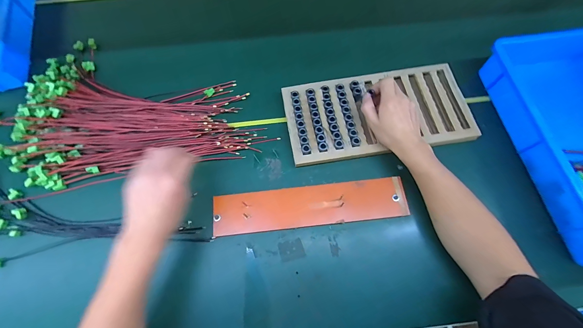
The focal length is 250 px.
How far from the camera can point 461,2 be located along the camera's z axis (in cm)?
61.8

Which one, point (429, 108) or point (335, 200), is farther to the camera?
point (429, 108)

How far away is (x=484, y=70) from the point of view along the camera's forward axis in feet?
1.639

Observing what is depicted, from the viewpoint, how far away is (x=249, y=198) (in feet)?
1.489

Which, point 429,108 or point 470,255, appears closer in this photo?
point 470,255

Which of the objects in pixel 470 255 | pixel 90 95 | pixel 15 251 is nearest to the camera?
pixel 470 255

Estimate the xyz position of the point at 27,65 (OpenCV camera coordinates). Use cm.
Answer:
(-57.8, -21.6, 54.7)

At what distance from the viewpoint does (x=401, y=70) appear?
0.512m

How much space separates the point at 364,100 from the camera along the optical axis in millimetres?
451

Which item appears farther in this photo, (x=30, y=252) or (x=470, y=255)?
(x=30, y=252)

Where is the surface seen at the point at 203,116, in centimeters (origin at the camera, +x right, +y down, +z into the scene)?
(-18.1, -9.7, 51.2)

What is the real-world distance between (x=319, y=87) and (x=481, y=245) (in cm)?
38.1

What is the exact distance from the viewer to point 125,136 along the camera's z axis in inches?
19.17

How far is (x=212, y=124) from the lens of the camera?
0.509 m

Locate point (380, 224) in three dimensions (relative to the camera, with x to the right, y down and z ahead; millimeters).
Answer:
(156, 105, 437)

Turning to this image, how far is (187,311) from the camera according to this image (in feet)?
1.323

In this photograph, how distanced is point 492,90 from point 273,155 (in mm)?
448

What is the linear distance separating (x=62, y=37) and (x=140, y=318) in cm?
68.2

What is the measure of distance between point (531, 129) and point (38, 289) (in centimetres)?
92.2

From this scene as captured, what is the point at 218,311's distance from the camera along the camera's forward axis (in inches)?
15.73

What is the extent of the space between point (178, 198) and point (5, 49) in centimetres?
52.6

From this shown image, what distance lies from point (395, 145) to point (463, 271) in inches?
8.80

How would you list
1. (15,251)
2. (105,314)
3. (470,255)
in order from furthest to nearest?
(15,251), (470,255), (105,314)
